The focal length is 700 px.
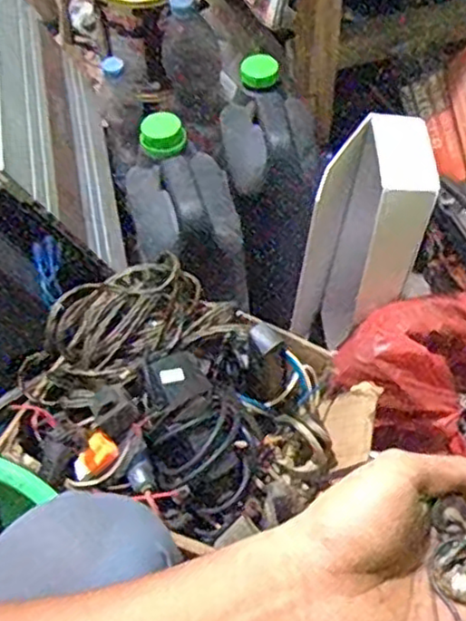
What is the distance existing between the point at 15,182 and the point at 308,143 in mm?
354

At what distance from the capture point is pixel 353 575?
306 mm

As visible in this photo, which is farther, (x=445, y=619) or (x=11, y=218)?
(x=11, y=218)

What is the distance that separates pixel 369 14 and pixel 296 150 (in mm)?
253

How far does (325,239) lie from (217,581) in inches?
24.98

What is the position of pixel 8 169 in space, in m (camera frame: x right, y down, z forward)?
(-0.223, -0.141, 0.710)

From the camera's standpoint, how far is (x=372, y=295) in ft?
2.628

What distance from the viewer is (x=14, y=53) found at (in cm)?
88.3

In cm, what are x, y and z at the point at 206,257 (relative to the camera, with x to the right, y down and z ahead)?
(-2.7, -5.7, 74.9)

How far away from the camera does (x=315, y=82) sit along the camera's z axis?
954mm

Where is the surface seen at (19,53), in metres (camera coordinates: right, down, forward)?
(-0.266, -0.322, 0.892)

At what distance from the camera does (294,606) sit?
11.99 inches

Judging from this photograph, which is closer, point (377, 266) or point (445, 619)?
point (445, 619)

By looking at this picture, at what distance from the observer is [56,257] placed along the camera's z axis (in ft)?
2.642

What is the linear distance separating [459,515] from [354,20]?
0.750 meters

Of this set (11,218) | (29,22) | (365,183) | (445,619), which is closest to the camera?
(445,619)

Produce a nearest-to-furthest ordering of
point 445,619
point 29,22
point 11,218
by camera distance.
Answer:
point 445,619
point 11,218
point 29,22

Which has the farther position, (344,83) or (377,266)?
(344,83)

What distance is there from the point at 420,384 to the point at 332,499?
476mm

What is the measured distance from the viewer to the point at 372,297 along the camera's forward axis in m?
0.802

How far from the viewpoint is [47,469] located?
24.15 inches

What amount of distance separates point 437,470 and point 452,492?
14 mm

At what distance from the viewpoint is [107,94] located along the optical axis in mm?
1070
